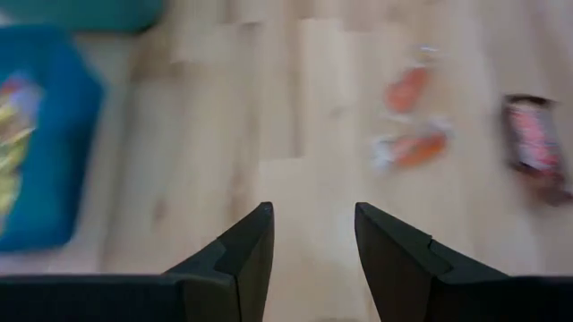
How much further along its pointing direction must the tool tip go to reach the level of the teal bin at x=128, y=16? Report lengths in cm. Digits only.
21.9
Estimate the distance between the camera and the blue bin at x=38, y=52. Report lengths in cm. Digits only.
25.8
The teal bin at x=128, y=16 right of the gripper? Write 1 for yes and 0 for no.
0
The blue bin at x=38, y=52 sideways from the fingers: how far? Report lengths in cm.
left: 23.6
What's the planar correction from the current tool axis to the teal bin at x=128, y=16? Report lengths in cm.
left: 17.0 / up: 9.5
